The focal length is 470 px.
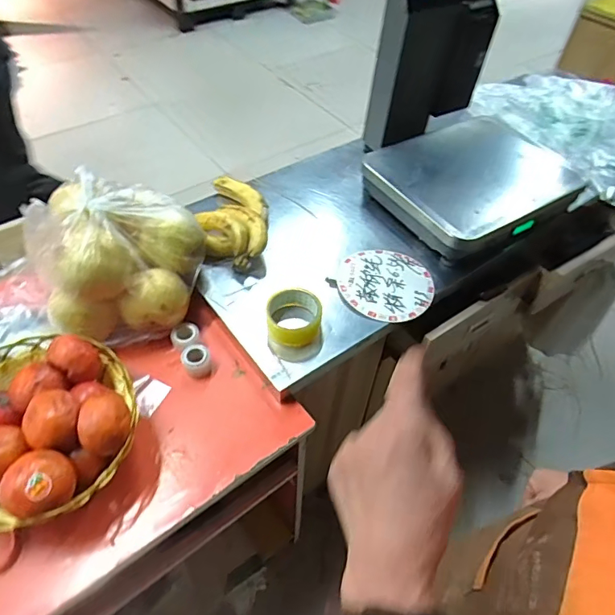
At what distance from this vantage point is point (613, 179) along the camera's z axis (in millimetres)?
1106

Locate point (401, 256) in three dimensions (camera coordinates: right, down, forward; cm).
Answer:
(17.8, -9.7, 88.9)

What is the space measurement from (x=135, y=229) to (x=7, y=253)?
2.483 feet

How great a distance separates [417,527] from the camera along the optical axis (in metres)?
0.285

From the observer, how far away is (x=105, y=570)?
0.559m

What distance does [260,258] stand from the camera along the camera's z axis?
2.815 ft

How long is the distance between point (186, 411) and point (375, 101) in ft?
2.328

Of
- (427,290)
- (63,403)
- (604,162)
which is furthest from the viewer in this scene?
(604,162)

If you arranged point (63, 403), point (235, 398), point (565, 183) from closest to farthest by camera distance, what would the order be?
1. point (63, 403)
2. point (235, 398)
3. point (565, 183)

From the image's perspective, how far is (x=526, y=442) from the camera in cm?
163.1

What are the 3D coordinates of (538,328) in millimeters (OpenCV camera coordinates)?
(894, 79, 1811)

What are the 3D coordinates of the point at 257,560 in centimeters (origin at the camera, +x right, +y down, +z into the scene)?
(-12.7, 64.8, 119.9)

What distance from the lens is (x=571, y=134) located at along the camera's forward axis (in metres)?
1.184

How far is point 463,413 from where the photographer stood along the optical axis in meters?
1.598

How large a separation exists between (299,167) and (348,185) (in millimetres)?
118

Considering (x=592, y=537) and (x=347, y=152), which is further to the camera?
(x=347, y=152)

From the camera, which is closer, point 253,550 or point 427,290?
point 427,290

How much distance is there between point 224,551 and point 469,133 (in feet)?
3.762

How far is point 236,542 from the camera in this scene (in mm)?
1153

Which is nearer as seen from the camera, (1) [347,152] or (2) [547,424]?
(1) [347,152]

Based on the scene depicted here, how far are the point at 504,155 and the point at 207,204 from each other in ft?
2.116

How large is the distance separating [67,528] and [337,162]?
86.3 centimetres

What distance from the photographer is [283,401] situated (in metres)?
0.713
